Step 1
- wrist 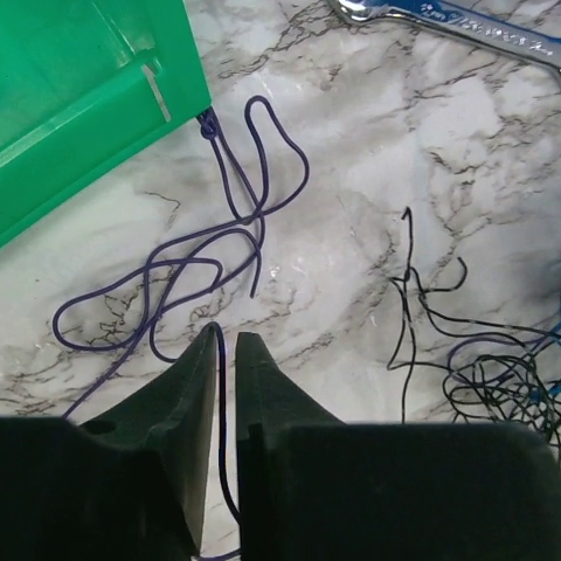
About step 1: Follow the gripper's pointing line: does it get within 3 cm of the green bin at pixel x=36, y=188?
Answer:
No
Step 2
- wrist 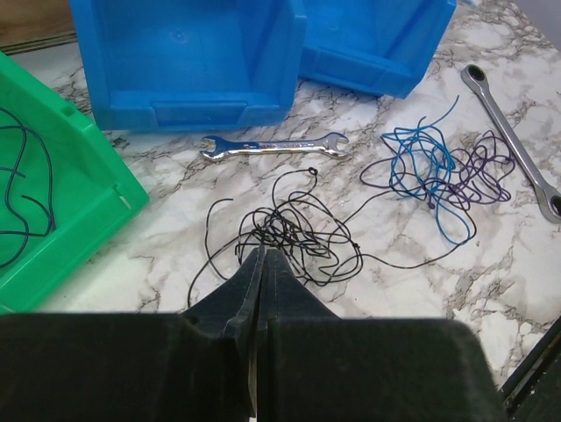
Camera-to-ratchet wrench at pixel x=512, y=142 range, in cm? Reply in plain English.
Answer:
The depth at the ratchet wrench at pixel x=512, y=142 is 42.8 cm.
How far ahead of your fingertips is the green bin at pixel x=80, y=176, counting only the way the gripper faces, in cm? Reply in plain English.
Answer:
The forward distance from the fingertips along the tool axis to the green bin at pixel x=80, y=176 is 11.2 cm.
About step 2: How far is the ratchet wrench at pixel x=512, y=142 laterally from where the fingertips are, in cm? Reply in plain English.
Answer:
Centering the tool tip on the ratchet wrench at pixel x=512, y=142 calls for a sideways translation of 29.7 cm right.
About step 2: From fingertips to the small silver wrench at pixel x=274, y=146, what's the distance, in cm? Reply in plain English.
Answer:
The separation between the fingertips and the small silver wrench at pixel x=274, y=146 measures 19.6 cm.
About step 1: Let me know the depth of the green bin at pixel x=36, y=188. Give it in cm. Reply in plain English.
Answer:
Along the camera's viewing axis, the green bin at pixel x=36, y=188 is 13.4 cm out.
